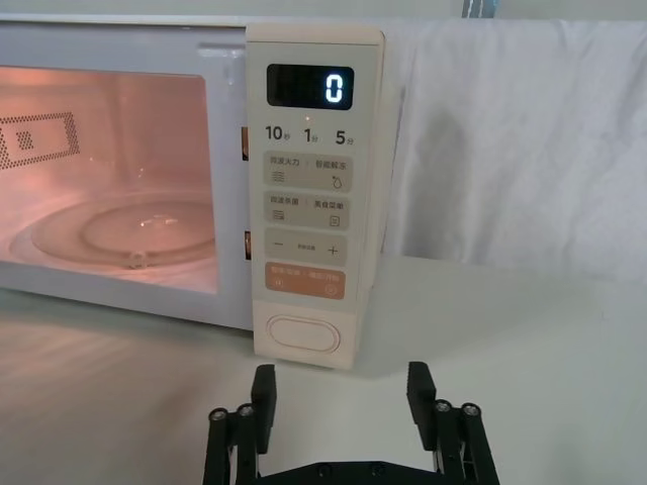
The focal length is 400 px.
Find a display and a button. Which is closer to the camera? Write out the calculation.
Display: at (310, 86), depth ≈ 23.4 cm
Button: at (301, 333), depth ≈ 30.5 cm
Compare the depths: 23.4 < 30.5
Answer: display
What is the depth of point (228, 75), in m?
0.242
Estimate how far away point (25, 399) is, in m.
0.286
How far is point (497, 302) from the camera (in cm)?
44.6
